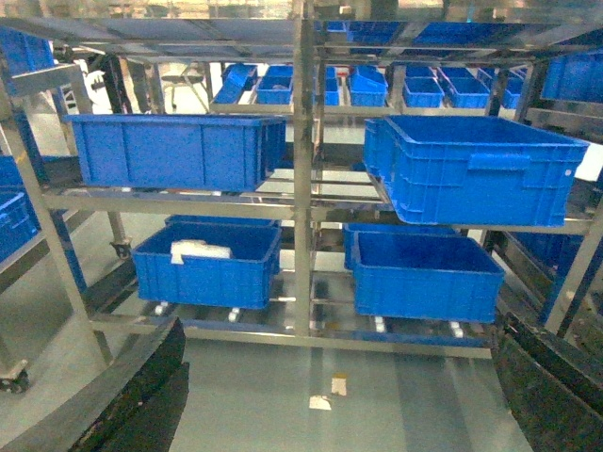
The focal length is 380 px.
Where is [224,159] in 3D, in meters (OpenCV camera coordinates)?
(-0.197, -0.178, 0.887)

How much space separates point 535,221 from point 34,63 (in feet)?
5.175

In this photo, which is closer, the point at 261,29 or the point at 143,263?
the point at 261,29

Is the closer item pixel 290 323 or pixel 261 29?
pixel 261 29

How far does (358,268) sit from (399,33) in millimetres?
611

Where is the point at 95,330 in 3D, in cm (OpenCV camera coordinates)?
(-64.9, 28.8, 115.3)

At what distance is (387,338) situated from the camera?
42.43 inches

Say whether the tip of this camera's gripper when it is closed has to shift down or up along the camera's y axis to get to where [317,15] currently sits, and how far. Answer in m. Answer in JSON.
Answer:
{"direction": "up", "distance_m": 0.440}

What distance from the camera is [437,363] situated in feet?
4.358

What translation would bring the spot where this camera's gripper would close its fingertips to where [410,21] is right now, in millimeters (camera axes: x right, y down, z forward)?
(177, -421, 599)

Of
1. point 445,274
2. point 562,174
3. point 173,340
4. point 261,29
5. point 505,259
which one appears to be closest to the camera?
point 173,340

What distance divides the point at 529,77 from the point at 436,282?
775 millimetres

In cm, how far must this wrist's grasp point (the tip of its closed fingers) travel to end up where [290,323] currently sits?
118.1

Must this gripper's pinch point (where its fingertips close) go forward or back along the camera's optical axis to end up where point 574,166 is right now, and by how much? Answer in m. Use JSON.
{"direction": "forward", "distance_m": 0.591}

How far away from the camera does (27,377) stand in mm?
1236

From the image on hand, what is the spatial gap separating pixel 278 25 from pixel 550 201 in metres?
0.645

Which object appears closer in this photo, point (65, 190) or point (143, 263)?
point (65, 190)

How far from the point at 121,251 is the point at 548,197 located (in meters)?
1.764

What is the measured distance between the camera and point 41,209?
3.080 ft

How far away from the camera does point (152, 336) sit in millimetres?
89

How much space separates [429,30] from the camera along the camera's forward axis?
0.806m

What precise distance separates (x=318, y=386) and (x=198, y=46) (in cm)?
108.5

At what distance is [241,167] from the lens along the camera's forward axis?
890mm

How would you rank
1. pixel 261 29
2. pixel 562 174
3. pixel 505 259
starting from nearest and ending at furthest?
1. pixel 562 174
2. pixel 261 29
3. pixel 505 259

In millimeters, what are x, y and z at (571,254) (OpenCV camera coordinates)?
(629, 45, 912)

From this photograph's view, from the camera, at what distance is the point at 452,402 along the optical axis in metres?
1.198

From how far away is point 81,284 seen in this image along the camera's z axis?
3.563ft
